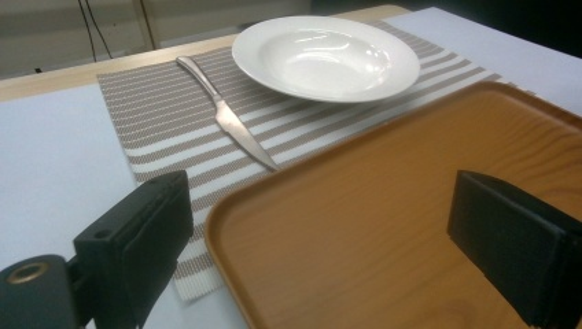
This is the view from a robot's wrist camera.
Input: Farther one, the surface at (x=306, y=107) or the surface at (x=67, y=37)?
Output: Looking at the surface at (x=306, y=107) and the surface at (x=67, y=37), the one further back is the surface at (x=67, y=37).
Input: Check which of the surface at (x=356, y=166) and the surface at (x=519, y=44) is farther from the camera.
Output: Checking the surface at (x=356, y=166) against the surface at (x=519, y=44), the farther from the camera turns out to be the surface at (x=519, y=44).
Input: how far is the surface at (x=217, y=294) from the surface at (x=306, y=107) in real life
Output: A string stretched from the surface at (x=306, y=107) to the surface at (x=217, y=294) would measure 20.5 cm.
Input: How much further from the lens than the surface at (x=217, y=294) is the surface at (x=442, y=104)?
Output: Behind the surface at (x=217, y=294), at a greater camera distance, sits the surface at (x=442, y=104), by 14.3 cm.
